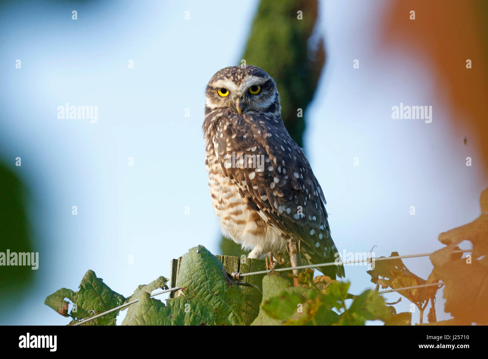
Query: With the gripper opened to 20 cm, will the burrowing owl at (x=261, y=172) fit between the fingers?
Result: yes
Query: Give me a length estimate for the burrowing owl at (x=261, y=172). A rough figure will do. Tell me briefly.
Result: At full length, the burrowing owl at (x=261, y=172) measures close to 23 cm.
Query: Along the viewing direction, how far away is the burrowing owl at (x=261, y=172)? A rough figure will do. Tell me briefly.
Result: The burrowing owl at (x=261, y=172) has a depth from the camera of 51 cm.
